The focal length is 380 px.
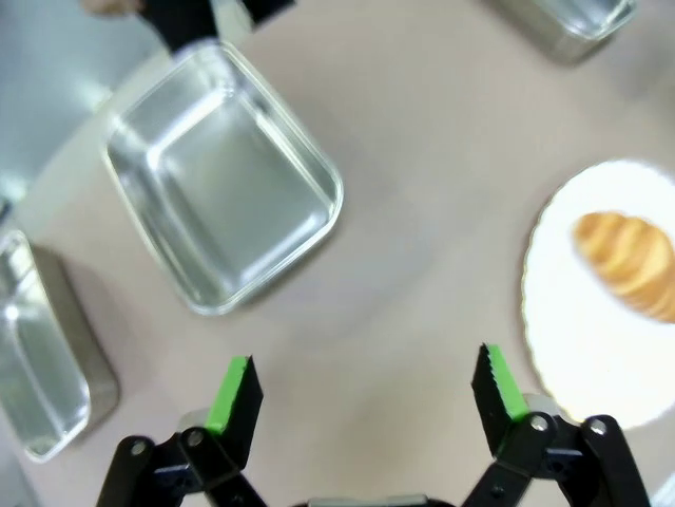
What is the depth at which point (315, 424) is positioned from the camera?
0.27 meters

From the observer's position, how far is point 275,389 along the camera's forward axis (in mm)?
277

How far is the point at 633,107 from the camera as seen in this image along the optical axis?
27.8 cm

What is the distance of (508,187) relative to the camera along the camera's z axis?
281mm

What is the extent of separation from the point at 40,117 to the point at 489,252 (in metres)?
2.13

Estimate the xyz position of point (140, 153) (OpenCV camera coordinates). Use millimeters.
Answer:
(-166, -89, 286)

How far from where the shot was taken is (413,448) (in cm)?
26.3

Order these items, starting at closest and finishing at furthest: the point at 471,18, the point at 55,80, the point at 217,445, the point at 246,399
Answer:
the point at 217,445 < the point at 246,399 < the point at 471,18 < the point at 55,80

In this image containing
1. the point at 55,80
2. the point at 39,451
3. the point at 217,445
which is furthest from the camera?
the point at 55,80

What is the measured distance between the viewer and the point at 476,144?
287mm

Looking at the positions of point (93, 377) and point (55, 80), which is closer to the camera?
point (93, 377)

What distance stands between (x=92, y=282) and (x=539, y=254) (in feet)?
1.24

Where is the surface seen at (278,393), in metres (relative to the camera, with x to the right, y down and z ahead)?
(-0.044, 0.102, 0.276)

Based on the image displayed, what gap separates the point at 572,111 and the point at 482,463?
31.0cm

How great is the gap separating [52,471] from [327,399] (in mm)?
321

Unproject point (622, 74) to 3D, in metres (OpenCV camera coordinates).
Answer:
(0.294, -0.190, 0.283)

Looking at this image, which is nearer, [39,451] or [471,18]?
[39,451]

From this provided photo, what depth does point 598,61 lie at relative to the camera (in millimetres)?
286

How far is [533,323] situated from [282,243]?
196 millimetres

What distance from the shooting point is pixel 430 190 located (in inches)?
11.26

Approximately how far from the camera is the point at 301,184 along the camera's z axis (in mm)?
289

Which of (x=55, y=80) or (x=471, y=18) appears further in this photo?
(x=55, y=80)

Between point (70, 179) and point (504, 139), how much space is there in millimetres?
1710
